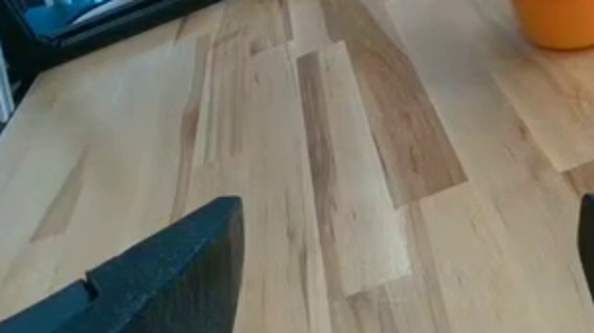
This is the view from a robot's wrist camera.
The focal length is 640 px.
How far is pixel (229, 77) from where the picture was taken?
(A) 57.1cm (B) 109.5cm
A
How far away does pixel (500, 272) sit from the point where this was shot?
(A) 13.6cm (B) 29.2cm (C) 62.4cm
B
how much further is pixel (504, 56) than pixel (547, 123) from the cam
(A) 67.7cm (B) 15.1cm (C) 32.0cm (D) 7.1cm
D
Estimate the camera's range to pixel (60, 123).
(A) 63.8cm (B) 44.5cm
A
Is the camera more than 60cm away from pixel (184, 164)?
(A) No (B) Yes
A
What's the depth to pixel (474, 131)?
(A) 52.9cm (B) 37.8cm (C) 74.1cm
B
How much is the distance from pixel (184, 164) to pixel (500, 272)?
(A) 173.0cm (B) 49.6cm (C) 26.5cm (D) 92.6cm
C
